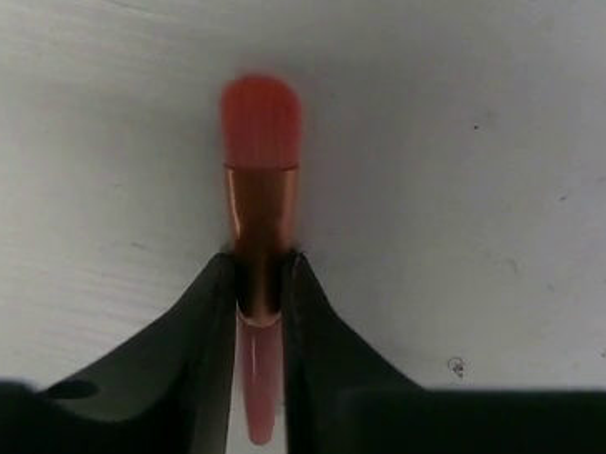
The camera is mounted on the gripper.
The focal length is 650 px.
Input: Please report the distance between the lens and the surface at <112, 82>. Reply in plain English.
Output: Seen from the camera, the surface at <112, 82> lies at a depth of 4.6 inches.
Input: Looking at this photo, what's the depth of the surface at <576, 188>? Reply in plain English.
Output: The surface at <576, 188> has a depth from the camera of 5.1 inches.
Input: Estimate depth: the surface at <268, 227>. Reply in plain English.
Output: From the lens, the surface at <268, 227> is about 5.2 inches away.
Input: Judge whether the surface at <323, 268> lies more than 2 inches away from the camera. True or false?
Output: true
Input: Judging from the image, how far is the surface at <120, 378> from the surface at <373, 170>? Reply in plain English.
Output: The distance from the surface at <120, 378> to the surface at <373, 170> is 2.6 inches.
Input: Estimate how far from the lens the surface at <373, 170> is. Reply in plain English.
Output: From the lens, the surface at <373, 170> is about 5.0 inches away.
